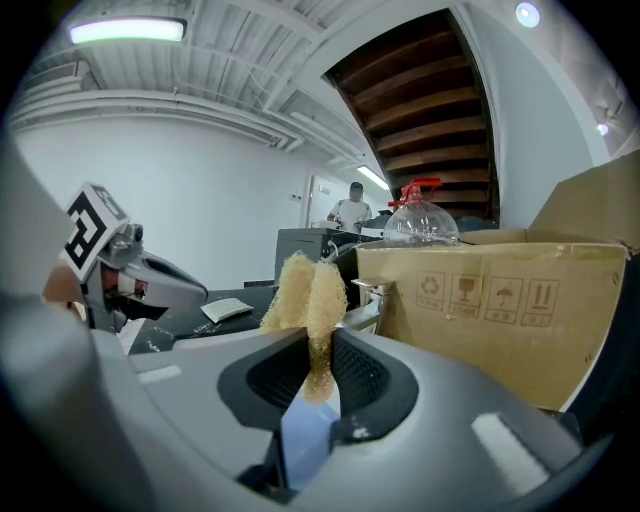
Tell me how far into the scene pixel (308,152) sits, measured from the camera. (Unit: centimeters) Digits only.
252.1
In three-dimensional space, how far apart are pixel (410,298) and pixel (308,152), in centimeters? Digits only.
304.1
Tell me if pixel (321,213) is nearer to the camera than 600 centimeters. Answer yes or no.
Yes.
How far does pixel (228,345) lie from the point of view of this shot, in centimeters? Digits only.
6.4
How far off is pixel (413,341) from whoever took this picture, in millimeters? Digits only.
249
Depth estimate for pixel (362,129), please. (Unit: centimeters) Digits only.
135.7
